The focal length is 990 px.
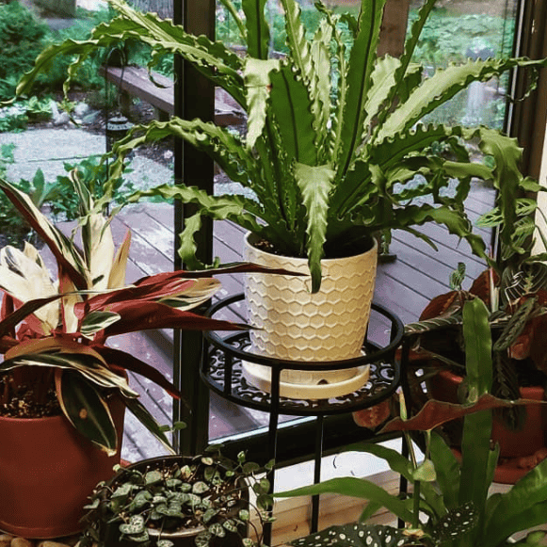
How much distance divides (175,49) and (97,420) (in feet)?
1.73

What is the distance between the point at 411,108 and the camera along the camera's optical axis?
1.44 meters

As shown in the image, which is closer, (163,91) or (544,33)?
(163,91)

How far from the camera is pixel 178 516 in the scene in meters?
1.31

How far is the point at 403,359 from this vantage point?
164 centimetres

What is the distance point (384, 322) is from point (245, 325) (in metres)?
0.70

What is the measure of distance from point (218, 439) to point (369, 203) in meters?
0.73

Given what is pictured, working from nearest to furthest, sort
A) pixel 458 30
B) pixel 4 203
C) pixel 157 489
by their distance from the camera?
1. pixel 157 489
2. pixel 4 203
3. pixel 458 30

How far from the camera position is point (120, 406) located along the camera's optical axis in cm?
136

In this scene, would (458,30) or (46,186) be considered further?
(458,30)

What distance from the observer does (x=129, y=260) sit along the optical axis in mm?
1854

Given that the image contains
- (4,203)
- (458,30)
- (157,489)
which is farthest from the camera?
(458,30)

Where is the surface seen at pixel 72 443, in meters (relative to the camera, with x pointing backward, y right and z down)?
(-1.32, -0.26, 0.22)

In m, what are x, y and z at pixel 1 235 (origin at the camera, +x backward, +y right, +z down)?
(-1.69, -0.46, -0.06)

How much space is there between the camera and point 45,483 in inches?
52.5

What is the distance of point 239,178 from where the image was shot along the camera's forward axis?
60.1 inches

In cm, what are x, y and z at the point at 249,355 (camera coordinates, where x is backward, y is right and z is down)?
(-145, -4, 12)

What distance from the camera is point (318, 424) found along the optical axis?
1.63 metres

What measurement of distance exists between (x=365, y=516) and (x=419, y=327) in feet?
1.16

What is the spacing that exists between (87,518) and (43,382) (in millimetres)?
190

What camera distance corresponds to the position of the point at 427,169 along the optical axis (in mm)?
1465

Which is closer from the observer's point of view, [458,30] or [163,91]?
[163,91]

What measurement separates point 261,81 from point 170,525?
585 mm
